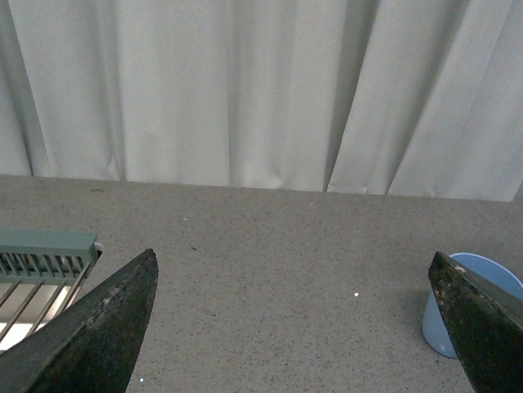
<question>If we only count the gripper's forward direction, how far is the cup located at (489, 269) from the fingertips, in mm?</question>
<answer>196 millimetres</answer>
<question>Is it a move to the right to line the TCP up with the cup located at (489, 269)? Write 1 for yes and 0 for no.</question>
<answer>1</answer>
